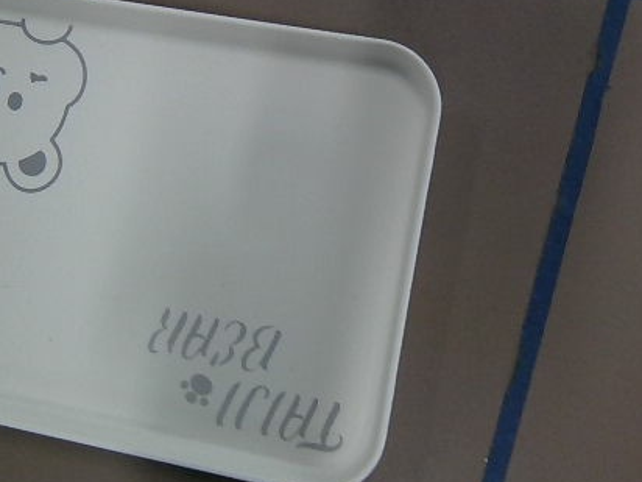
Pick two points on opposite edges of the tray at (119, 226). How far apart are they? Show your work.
Real size: about 22.4 cm
Opposite edges: (82, 441), (155, 6)
Size in the image = sqrt((155 - 82)^2 + (441 - 6)^2) = 441 px
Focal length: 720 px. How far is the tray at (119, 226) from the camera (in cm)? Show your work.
Depth = focal length * real size / size in the image = 720 * 22.4 / 441 = 36.6 cm
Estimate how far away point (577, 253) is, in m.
0.35
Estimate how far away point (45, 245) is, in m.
0.38
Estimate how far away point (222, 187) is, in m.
0.37
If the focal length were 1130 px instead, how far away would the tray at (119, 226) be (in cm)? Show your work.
Depth = focal length * real size / size in the image = 1130 * 22.4 / 441 = 57.4 cm
